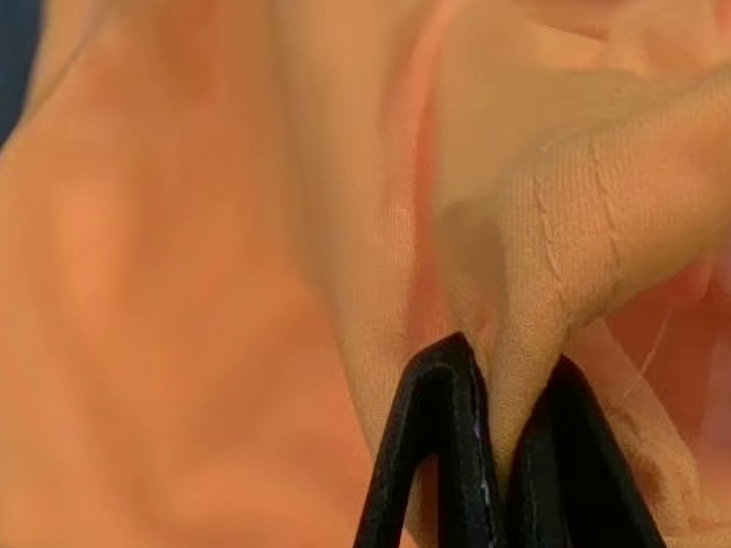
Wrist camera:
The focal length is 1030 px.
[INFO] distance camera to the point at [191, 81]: 21 cm
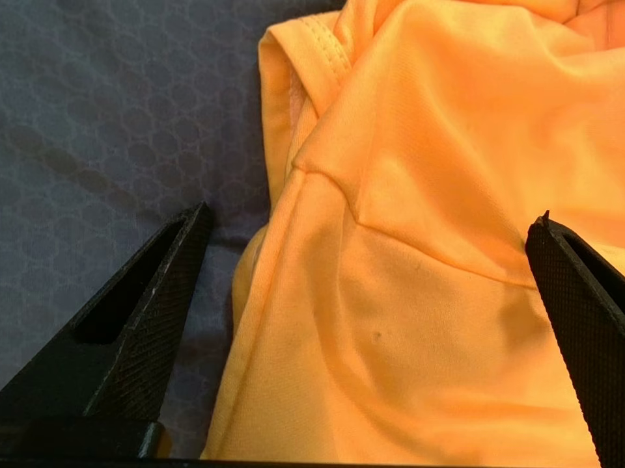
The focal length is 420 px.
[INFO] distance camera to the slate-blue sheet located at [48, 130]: 10 cm
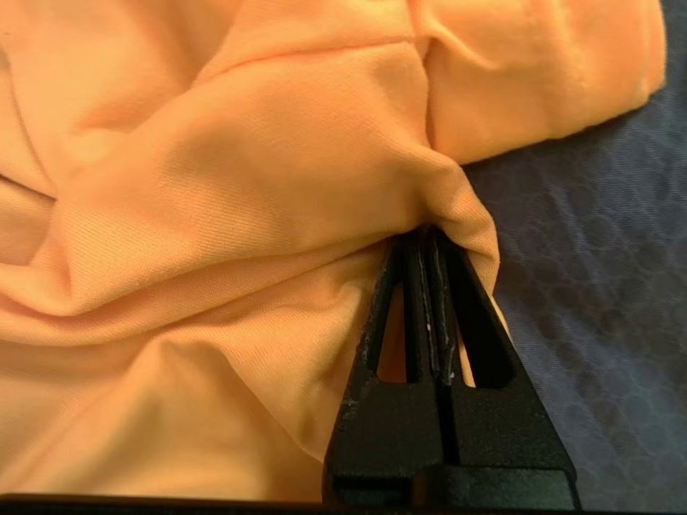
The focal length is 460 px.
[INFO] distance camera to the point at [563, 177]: 11 cm
